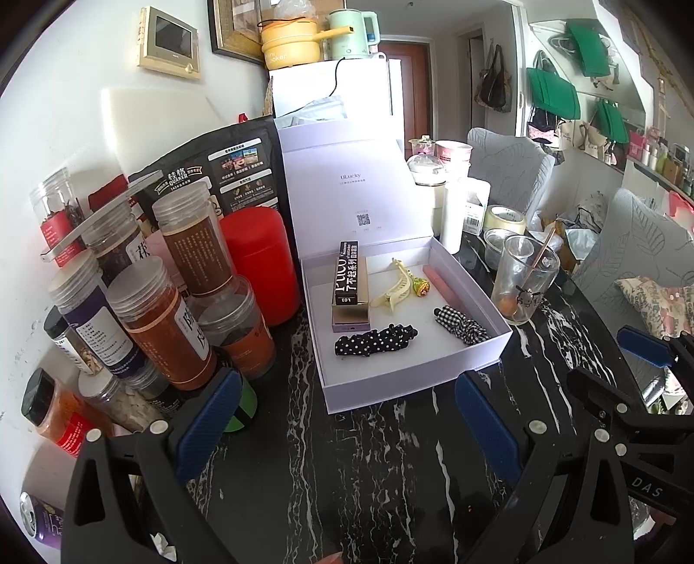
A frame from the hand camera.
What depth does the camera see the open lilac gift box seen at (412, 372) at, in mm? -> Depth: 252 mm.
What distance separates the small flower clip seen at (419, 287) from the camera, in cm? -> Close to 37.9 cm.
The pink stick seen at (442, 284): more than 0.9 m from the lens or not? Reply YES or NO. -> NO
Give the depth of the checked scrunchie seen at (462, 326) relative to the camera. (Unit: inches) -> Somewhere near 12.5 in.
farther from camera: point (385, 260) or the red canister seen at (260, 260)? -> Point (385, 260), I'd say.
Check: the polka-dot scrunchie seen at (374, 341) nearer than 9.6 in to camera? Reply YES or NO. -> NO
